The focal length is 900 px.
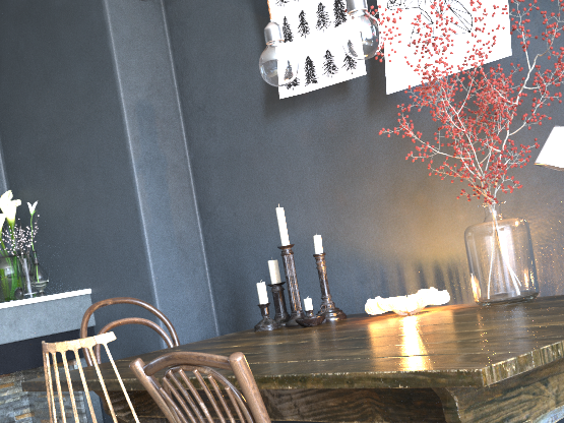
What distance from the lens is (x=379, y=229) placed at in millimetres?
3208

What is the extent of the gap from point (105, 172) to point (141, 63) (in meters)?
0.48

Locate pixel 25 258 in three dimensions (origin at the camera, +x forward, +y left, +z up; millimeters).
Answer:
(4052, 1170, -214)

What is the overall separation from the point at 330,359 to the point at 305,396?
0.23 meters

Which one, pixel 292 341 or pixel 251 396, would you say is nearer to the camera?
pixel 251 396

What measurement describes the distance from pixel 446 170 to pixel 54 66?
1.97 m

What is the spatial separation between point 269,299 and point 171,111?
932mm

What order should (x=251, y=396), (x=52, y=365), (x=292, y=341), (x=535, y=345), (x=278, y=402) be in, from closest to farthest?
(x=251, y=396) → (x=535, y=345) → (x=278, y=402) → (x=292, y=341) → (x=52, y=365)

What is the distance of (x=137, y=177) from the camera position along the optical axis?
12.2 ft

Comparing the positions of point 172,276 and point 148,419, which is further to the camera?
point 172,276

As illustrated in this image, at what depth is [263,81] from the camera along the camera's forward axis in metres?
3.56

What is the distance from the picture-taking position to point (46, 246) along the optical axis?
4.29 metres

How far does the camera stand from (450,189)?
2.98 meters

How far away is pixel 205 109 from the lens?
3.82 meters

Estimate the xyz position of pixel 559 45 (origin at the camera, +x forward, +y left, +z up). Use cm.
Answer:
(269, -79, 47)

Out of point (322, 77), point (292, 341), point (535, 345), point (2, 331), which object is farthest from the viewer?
point (2, 331)

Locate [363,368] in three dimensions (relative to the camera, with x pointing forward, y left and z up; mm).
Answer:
(1696, -154, -297)

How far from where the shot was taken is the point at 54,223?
4.21 meters

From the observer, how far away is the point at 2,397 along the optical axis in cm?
425

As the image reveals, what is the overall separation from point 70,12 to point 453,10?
1836 millimetres

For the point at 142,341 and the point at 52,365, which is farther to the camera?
the point at 52,365

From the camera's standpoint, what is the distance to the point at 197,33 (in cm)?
382

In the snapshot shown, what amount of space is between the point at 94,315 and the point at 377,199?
1.54m
